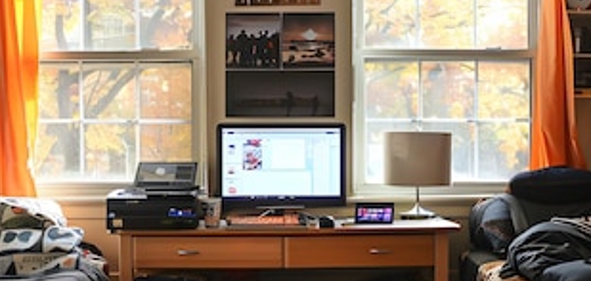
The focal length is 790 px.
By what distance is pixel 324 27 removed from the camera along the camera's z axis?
3.62m

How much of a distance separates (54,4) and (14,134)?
0.66 m

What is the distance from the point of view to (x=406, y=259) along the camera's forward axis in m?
3.21

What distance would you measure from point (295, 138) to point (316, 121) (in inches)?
6.3

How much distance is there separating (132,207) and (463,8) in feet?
5.92

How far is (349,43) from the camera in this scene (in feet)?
11.9

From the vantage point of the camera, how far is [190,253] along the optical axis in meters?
3.17

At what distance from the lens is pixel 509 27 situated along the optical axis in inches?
149

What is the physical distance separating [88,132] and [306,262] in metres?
1.25

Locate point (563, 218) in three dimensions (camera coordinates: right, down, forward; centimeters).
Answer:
(107, 31, 318)

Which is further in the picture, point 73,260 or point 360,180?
point 360,180

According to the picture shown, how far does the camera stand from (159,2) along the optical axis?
147 inches

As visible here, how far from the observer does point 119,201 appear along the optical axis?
317 centimetres

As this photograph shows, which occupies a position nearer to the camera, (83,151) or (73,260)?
(73,260)

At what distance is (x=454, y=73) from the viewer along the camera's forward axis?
3.77m

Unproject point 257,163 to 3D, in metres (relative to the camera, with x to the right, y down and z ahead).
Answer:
(-0.17, 0.10, 3.52)

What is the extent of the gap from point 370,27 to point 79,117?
55.9 inches

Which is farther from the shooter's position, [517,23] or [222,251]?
[517,23]

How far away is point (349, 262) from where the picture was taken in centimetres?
319

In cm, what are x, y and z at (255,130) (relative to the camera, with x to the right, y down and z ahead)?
(-18, -4, 351)

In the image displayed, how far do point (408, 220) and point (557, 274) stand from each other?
35.3 inches
